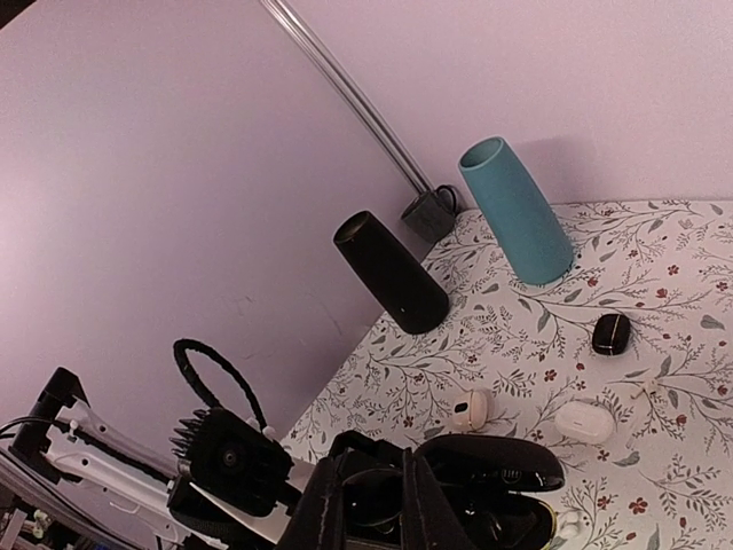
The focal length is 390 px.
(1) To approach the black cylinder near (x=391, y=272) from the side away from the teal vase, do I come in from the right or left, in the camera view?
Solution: Left.
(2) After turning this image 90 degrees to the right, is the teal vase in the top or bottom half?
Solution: Bottom.
